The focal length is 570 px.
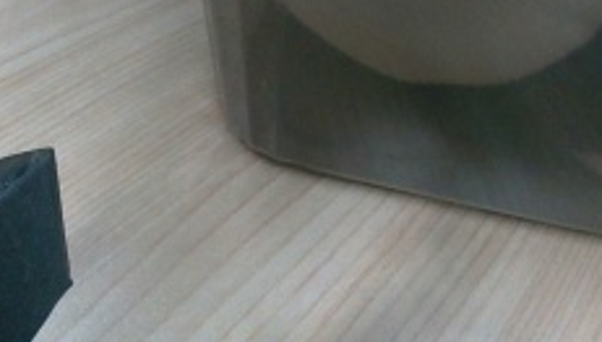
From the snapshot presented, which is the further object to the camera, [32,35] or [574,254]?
[32,35]

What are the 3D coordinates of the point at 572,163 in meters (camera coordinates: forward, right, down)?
(0.149, 0.071, -0.002)

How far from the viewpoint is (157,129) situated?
18.0cm

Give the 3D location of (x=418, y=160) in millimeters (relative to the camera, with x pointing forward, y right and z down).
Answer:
(162, 33, -3)

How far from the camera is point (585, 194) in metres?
0.16

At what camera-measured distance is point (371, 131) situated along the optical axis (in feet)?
0.51

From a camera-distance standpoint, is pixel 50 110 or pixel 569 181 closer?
pixel 569 181

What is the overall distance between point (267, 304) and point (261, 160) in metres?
0.05

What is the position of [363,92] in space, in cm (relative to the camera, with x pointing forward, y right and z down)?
(14.6, 1.6, -2.0)

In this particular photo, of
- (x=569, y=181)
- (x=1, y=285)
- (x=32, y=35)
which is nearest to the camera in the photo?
(x=1, y=285)

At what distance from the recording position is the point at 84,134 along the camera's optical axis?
17.6cm

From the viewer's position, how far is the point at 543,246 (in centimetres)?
17.1

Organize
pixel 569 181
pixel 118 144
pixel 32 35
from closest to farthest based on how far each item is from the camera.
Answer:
1. pixel 569 181
2. pixel 118 144
3. pixel 32 35

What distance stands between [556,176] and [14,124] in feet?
0.53

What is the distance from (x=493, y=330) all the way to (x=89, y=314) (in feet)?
0.35

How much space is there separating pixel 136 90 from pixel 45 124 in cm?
3.1

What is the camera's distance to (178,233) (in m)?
0.16

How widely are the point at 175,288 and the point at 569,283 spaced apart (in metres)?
0.11

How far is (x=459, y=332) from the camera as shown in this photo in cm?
15.4

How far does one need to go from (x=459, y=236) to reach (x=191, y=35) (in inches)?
4.56

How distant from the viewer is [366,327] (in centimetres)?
15.2

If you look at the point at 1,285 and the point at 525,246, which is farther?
the point at 525,246

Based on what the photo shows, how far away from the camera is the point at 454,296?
0.16m
